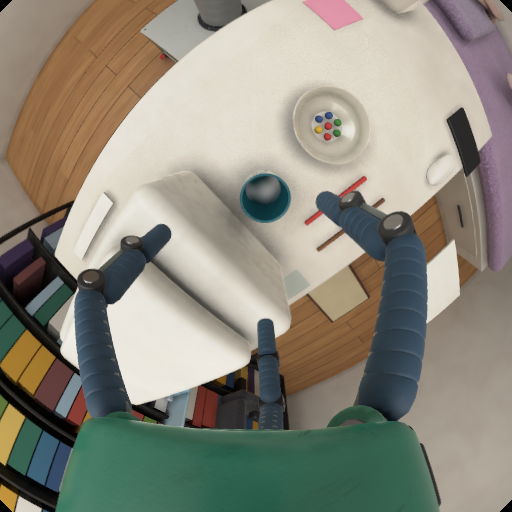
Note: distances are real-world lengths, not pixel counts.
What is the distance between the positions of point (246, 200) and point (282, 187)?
0.069 m

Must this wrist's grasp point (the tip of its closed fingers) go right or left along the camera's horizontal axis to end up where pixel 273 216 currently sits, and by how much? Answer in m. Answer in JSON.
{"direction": "right", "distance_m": 0.033}

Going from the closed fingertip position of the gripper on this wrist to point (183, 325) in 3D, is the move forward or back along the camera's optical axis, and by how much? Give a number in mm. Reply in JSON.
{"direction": "forward", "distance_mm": 63}

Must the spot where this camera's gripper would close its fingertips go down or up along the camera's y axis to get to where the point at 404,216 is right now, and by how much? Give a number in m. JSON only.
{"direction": "up", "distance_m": 0.017}

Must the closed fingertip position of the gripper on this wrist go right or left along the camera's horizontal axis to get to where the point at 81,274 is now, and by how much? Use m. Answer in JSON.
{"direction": "left", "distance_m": 0.077}

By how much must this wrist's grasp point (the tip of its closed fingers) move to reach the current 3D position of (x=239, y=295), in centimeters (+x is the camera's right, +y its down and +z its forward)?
(-1.7, 4.9, 10.4)

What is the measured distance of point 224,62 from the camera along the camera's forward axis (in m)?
0.287

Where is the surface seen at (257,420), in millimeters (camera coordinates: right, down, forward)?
(9, 1019, 1048)

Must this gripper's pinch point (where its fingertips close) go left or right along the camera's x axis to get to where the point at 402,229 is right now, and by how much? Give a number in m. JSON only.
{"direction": "right", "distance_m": 0.056}

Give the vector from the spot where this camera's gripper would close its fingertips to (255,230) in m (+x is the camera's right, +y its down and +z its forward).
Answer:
(0.003, -0.056, 0.284)

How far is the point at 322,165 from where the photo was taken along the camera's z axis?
0.387 m

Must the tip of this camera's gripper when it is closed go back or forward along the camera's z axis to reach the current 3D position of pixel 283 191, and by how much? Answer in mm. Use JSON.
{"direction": "forward", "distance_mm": 199}

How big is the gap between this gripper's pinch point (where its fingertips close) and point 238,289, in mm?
110

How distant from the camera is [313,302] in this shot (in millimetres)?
1420

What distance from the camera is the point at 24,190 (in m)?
0.982

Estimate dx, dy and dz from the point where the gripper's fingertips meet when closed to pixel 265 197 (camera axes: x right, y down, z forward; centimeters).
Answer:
(2.3, -11.8, 24.6)

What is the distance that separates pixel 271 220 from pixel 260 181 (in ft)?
0.356

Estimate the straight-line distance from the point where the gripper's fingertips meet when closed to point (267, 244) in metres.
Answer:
0.302

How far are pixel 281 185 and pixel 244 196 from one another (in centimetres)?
7.2

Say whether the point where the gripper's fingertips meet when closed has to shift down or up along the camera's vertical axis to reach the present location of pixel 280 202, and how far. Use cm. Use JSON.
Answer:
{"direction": "up", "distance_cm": 9.9}
